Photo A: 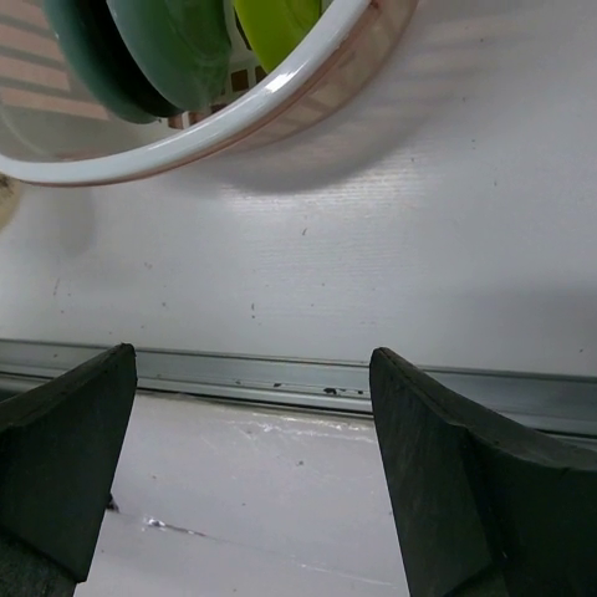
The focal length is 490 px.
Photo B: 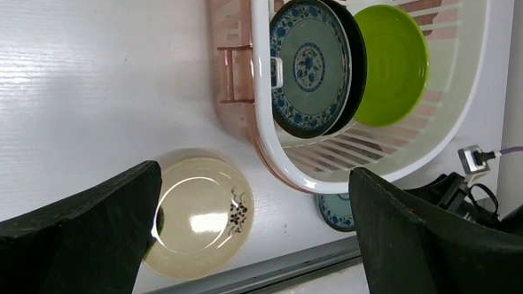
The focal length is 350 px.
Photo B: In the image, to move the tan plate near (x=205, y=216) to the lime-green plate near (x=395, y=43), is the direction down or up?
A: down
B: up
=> B
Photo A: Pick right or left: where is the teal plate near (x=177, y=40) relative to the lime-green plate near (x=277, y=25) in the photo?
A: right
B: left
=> B
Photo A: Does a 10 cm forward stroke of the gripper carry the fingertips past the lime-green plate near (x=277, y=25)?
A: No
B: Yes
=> A
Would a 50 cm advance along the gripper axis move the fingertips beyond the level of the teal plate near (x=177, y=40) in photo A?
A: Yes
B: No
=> A
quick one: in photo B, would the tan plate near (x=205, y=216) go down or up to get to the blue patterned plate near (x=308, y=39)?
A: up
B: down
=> A
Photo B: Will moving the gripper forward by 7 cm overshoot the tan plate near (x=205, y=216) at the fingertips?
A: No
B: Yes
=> A
